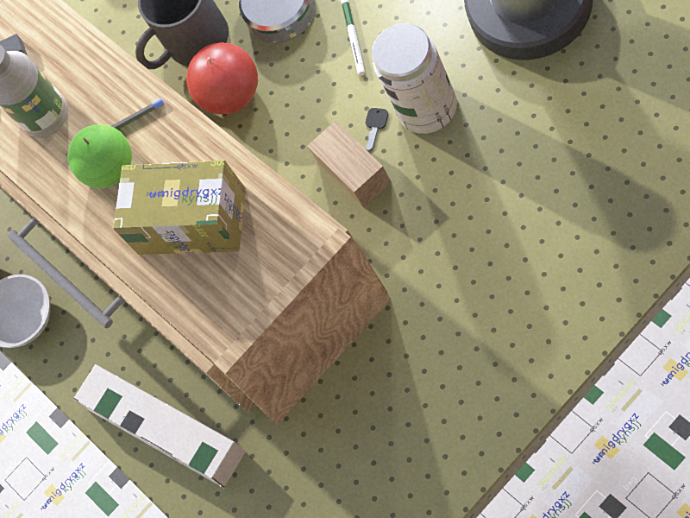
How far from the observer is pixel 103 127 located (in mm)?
1632

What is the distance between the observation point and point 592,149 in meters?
1.724

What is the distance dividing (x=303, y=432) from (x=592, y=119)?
45.4cm

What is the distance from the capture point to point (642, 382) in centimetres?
249.3

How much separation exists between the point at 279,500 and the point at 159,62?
54.0 centimetres

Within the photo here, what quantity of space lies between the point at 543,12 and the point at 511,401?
1.405 ft

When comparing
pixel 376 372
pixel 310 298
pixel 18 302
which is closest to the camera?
pixel 310 298

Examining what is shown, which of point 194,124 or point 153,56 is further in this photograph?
point 153,56

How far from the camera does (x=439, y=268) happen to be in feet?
5.635

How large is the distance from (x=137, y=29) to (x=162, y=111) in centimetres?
29.0

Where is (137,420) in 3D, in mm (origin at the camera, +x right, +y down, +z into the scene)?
(-217, 169, 1698)

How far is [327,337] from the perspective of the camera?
1.661 m

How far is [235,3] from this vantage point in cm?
191.7

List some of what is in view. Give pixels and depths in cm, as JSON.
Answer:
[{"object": "mug", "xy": [182, 33], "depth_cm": 183.2}, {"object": "jar", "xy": [414, 78], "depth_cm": 167.5}]

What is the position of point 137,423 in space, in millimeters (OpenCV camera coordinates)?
(-216, 171, 1697)

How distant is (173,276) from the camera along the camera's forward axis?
63.14 inches

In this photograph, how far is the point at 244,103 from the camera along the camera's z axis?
71.83 inches

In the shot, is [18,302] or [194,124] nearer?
[194,124]
